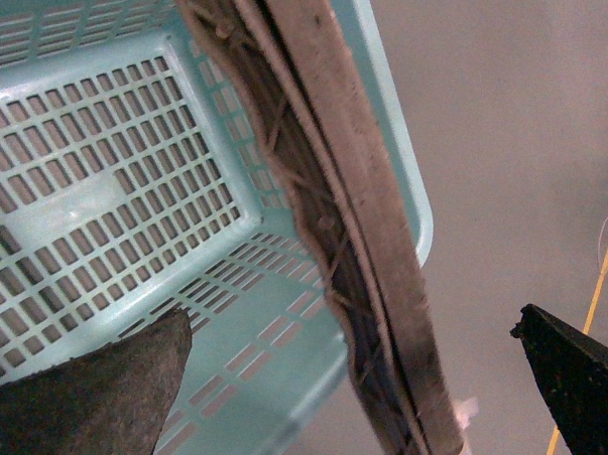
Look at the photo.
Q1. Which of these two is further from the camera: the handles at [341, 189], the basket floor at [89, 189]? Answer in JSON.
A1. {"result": "basket floor"}

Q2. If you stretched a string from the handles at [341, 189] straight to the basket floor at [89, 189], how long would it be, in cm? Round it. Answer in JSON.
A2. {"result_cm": 31}

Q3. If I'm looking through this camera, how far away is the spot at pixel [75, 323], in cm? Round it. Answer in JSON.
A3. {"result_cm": 33}

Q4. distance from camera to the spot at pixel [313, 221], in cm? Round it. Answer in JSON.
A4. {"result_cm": 10}

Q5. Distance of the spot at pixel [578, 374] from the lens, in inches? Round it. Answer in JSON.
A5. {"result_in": 3}

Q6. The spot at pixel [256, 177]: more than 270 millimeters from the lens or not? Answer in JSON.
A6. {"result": true}

